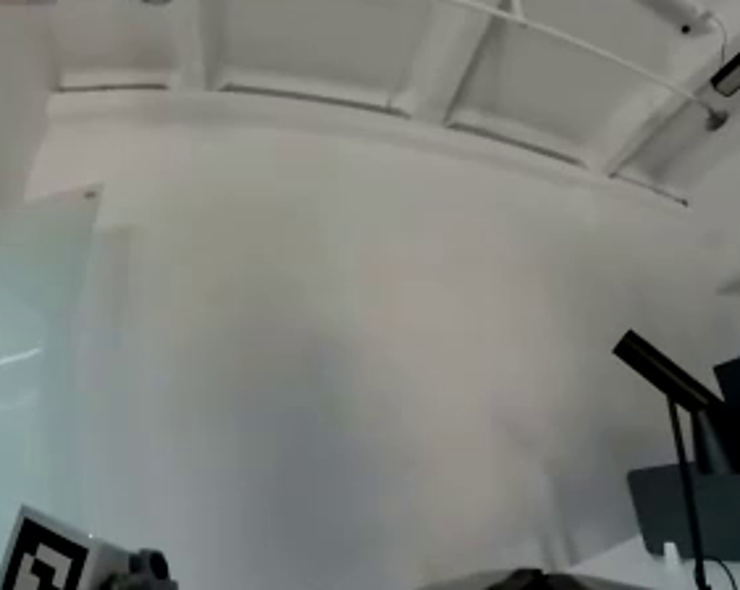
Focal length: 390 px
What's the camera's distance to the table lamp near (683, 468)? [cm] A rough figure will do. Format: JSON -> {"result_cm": 38}
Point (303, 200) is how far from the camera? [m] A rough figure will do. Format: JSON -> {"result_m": 2.34}
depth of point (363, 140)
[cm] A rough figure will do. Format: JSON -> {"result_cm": 266}
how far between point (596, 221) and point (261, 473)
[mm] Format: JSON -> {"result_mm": 2725}
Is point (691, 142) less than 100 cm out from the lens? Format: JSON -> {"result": false}
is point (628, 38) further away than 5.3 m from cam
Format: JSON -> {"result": false}
